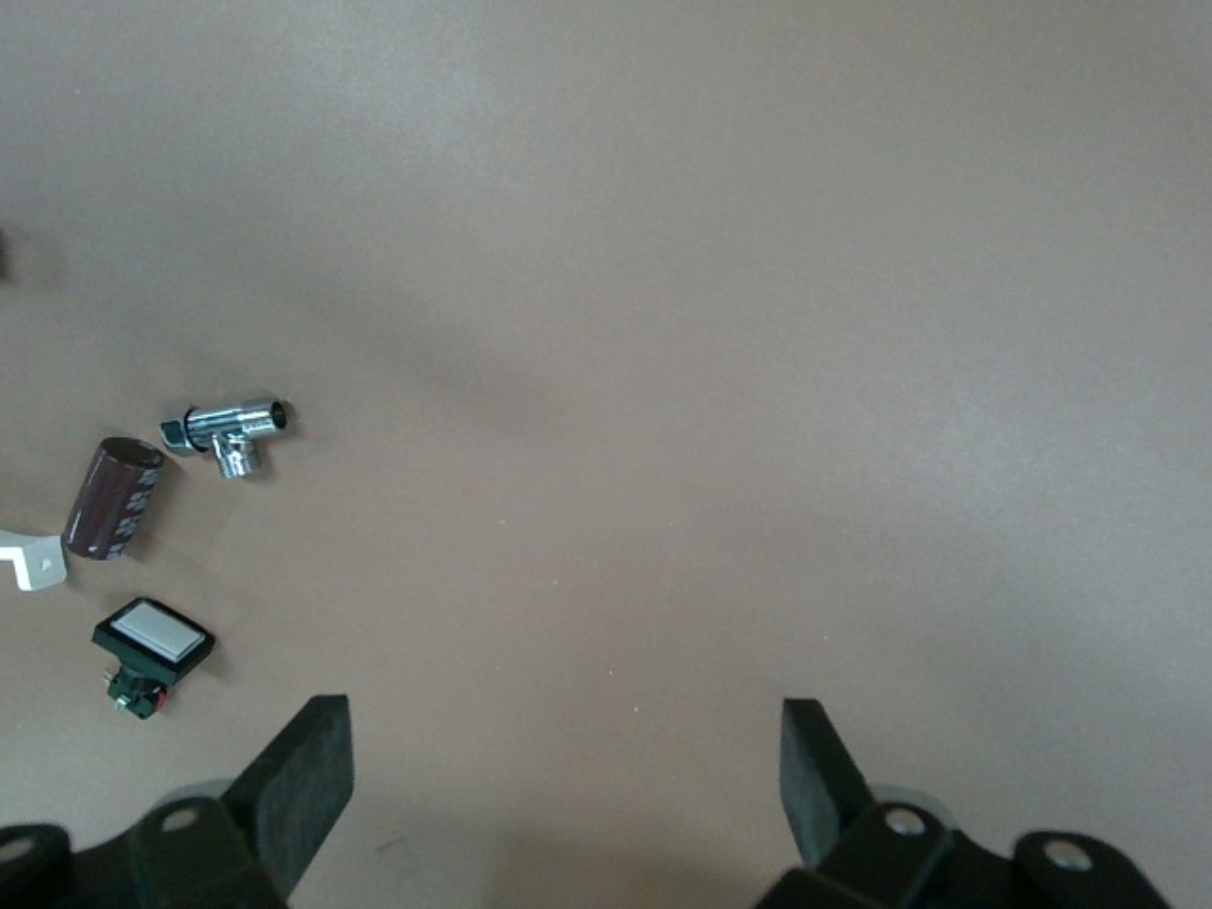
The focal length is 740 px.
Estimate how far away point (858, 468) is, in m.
0.367
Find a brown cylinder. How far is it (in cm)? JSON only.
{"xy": [124, 472], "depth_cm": 37.2}
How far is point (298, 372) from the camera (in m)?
0.380
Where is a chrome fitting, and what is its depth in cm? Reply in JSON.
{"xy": [230, 430], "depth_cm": 37.0}
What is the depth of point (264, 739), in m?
0.426
